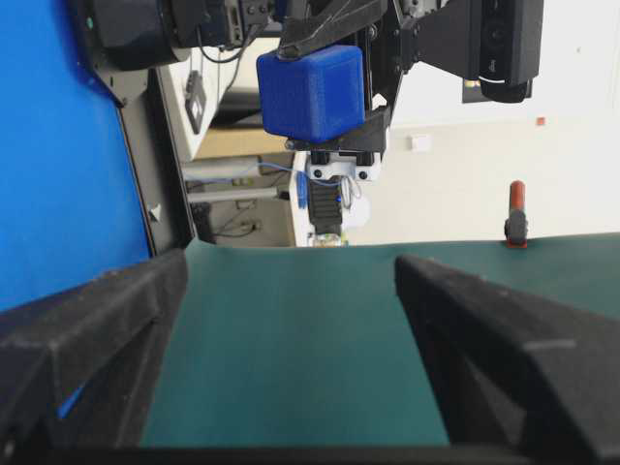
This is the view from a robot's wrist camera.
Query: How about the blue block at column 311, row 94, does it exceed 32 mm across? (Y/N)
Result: Y
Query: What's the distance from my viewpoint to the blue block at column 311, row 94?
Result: 292 mm
